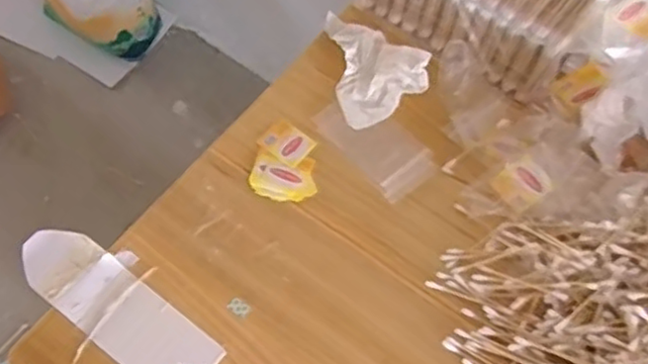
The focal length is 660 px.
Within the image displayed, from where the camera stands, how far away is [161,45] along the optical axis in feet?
5.327

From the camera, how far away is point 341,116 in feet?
2.283

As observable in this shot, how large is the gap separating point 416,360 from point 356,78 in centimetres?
29.8

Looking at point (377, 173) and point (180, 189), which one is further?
point (377, 173)

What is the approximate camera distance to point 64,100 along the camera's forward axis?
1.459m

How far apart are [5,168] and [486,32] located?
95.5cm

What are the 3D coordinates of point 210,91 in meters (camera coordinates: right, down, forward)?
(-0.266, -0.208, 1.510)

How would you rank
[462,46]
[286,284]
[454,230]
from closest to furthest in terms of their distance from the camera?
[286,284] → [454,230] → [462,46]

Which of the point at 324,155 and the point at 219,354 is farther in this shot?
the point at 324,155

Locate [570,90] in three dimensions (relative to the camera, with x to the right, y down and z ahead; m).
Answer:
(0.236, -0.089, 0.742)

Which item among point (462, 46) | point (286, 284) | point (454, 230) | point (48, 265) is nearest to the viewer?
point (48, 265)

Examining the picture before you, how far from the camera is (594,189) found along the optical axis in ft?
2.258

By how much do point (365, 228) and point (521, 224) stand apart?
0.148 metres

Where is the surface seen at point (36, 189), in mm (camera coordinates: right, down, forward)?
(-578, 12, 1238)

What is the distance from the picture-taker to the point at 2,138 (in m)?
1.308

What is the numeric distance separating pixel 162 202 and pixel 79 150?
0.849 m

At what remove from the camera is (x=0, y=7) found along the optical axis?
1997 millimetres

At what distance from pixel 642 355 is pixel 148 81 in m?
1.223

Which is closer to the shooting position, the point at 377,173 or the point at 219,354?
the point at 219,354

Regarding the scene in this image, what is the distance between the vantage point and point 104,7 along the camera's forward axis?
1.374 m

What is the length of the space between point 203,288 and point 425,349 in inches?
7.81

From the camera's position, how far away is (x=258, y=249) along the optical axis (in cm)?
59.7

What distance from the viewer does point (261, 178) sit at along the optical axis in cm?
63.3
